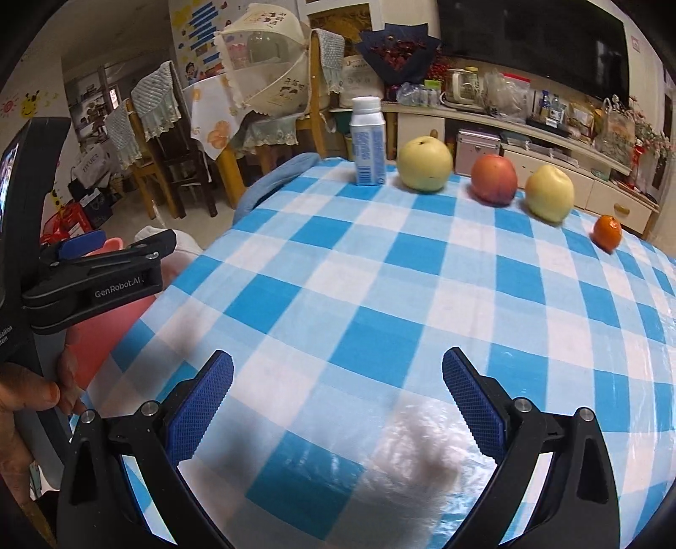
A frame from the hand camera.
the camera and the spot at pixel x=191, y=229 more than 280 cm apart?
No
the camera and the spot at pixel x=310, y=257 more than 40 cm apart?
No
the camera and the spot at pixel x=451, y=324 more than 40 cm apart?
No
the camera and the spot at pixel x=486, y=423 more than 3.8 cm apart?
Yes
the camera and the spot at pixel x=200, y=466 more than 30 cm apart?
No
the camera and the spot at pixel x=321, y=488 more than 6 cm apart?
Yes
